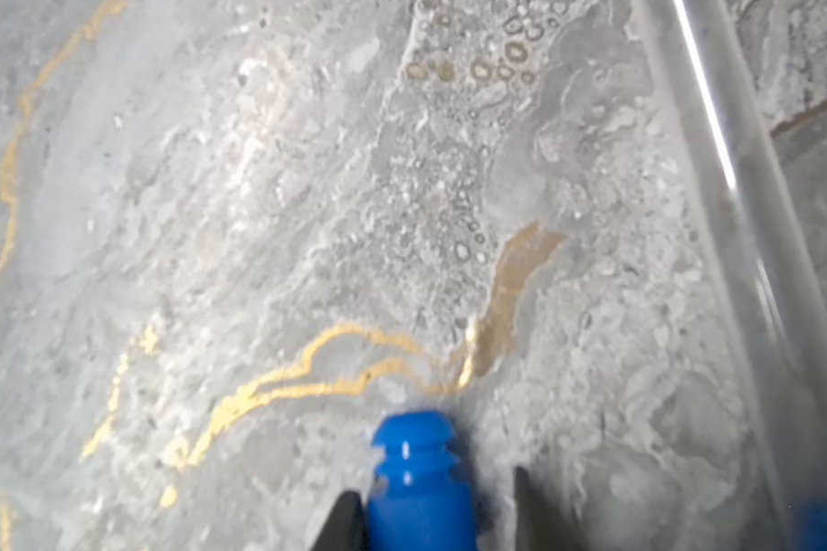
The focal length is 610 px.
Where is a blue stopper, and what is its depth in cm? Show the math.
Location: (423, 504)
Edges: (367, 503), (472, 492)
Size in pixels = √((472 - 367)² + (503 - 492)²) = 106 px
True size ≈ 1.6 cm
Depth = focal length × true size / size in pixels = 610 × 1.6 / 106 = 9.2 cm
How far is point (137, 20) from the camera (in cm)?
11.5
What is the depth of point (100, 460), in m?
0.101
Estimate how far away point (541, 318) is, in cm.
10.2
